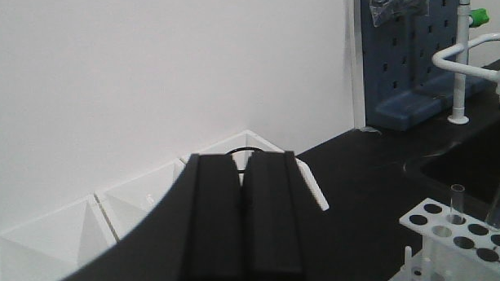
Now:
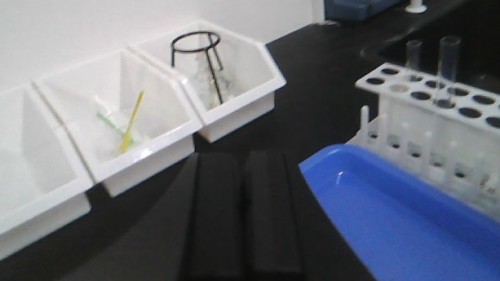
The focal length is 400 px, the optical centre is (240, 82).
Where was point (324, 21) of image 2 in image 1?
[365, 127]
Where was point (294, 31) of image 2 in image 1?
[335, 136]
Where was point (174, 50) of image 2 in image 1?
hidden
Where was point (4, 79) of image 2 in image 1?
[71, 192]
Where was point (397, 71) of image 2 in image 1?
[440, 209]
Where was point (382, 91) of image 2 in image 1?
[426, 233]
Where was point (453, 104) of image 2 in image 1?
[497, 256]
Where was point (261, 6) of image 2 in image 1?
[304, 115]
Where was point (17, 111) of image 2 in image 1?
[78, 222]
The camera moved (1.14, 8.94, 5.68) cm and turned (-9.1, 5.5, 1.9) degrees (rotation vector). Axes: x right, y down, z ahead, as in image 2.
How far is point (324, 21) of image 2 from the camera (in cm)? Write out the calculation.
In image 1: (365, 127)
Lens distortion: small
Corrected for the turn = (365, 127) rotated by (9.1, -5.5, -1.9) degrees = (324, 59)
Parallax in y = 59 − 21 = 38 px
Pixels from centre = 59 − 82 = -23 px
Depth = (focal length × move down − pixels from centre × move ahead) ÷ parallax = (400 × 8.94 − (-23) × 5.68) ÷ 38 = (3576 − (-130.64)) ÷ 38 = 3706.64 ÷ 38 = 97.5 cm
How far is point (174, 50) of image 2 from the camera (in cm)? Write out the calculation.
In image 1: hidden, so can't triangulate
Estimated depth ≈ 62.3 cm
